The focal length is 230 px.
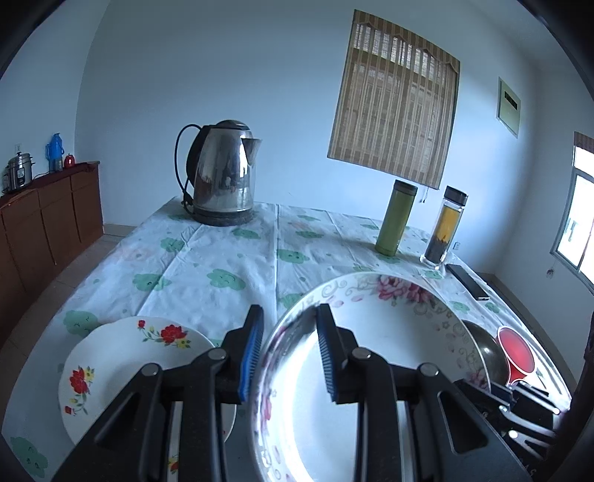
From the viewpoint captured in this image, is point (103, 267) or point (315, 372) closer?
point (315, 372)

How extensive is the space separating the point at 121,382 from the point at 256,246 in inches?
13.76

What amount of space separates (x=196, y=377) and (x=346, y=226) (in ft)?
2.108

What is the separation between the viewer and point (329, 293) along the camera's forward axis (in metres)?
0.138

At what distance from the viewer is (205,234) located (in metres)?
0.462

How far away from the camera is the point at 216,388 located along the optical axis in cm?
6.3

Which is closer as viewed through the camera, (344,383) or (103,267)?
(344,383)

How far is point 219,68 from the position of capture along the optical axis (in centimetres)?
124.7

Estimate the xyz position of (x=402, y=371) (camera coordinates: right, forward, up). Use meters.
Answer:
(0.043, 0.070, -0.045)

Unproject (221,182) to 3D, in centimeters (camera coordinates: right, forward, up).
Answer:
(-16.0, 49.2, 16.5)

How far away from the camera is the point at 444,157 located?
1.677 metres

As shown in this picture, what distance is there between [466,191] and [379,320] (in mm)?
2570

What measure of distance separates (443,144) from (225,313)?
7.630 ft

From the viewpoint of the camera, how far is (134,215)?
178.9cm

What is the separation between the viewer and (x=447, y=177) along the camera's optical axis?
176.6 centimetres

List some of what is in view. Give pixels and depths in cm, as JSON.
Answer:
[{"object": "table", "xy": [230, 260], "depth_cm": 39.5}]

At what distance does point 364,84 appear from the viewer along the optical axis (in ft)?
4.621

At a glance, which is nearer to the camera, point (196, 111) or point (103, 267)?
point (103, 267)
